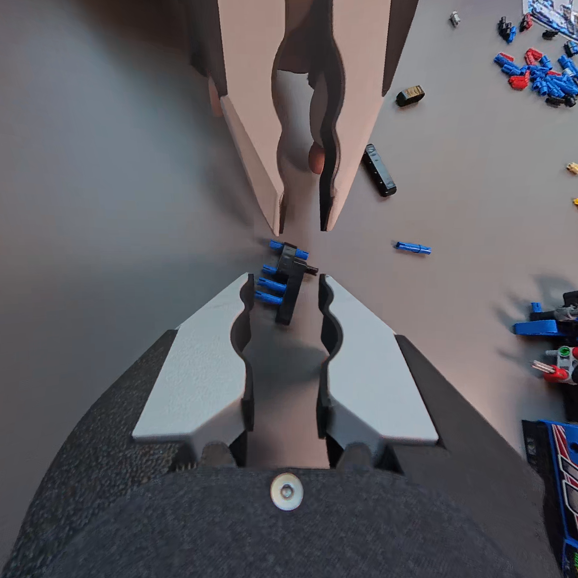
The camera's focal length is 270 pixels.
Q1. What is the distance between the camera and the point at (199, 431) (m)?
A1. That's 0.062 m.

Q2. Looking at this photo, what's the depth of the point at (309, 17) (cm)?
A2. That's 13.6 cm.

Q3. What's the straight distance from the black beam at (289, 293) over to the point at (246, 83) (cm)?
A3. About 9.5 cm.

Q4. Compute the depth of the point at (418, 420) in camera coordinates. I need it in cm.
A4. 6.4 cm.

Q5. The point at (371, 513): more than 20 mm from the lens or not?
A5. yes

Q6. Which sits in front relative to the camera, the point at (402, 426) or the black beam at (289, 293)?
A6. The point at (402, 426).

